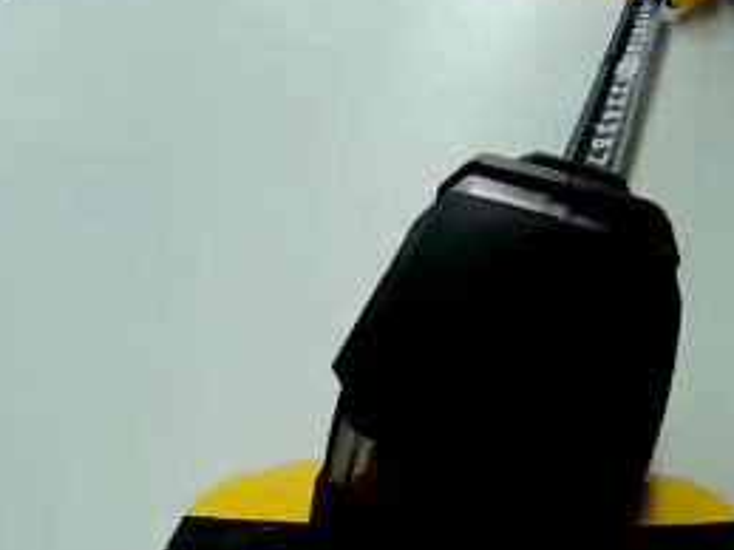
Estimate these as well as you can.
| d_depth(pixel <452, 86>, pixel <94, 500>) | 110 millimetres. |
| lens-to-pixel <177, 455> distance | 144 millimetres. |
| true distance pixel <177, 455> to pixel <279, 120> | 135 millimetres. |
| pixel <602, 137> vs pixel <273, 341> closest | Pixel <273, 341>. |
